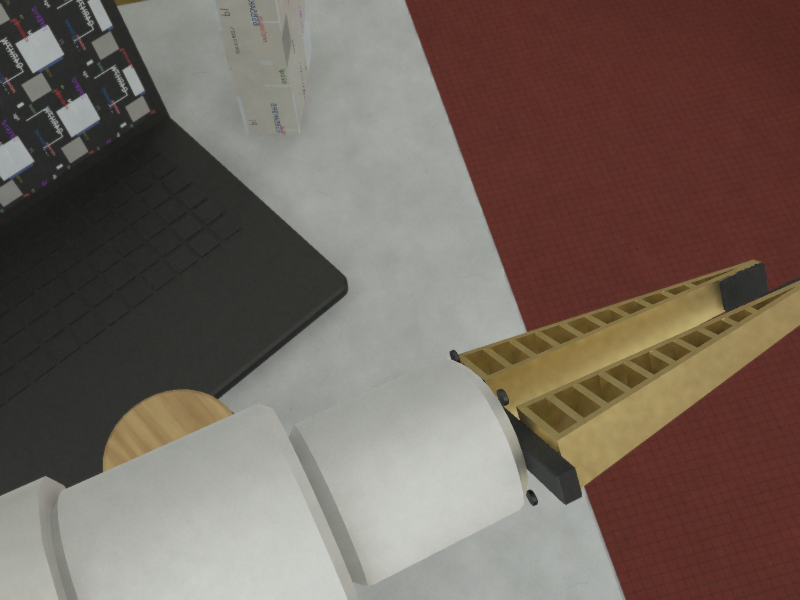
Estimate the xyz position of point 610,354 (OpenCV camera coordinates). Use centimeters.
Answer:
(7.0, 1.8, 29.2)

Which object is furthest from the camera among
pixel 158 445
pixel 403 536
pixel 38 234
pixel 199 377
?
pixel 38 234

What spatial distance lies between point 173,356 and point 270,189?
0.497ft

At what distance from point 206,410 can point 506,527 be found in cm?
19.7

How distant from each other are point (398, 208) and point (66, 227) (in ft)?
0.77

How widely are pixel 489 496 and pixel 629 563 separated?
38.77 inches

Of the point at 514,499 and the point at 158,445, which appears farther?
the point at 158,445

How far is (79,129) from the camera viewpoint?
62.0cm

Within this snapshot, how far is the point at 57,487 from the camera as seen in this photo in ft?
0.83

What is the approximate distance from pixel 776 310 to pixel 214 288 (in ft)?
1.30

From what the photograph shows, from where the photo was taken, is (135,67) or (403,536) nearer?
(403,536)

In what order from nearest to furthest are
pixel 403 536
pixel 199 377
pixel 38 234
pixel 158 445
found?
pixel 403 536 < pixel 158 445 < pixel 199 377 < pixel 38 234

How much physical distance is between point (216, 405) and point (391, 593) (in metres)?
0.16

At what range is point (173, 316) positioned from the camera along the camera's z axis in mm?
576

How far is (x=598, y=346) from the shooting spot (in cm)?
28.9

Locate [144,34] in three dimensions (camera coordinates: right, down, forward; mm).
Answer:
(-213, -221, 727)

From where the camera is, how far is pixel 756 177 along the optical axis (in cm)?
145.6

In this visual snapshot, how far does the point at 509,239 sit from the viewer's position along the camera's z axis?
1406 mm

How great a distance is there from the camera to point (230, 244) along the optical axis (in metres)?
0.60

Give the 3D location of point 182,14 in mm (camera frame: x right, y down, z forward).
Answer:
(-184, -241, 738)

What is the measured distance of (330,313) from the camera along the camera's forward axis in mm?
589

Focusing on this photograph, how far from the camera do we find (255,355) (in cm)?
56.1

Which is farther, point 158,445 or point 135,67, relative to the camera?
point 135,67
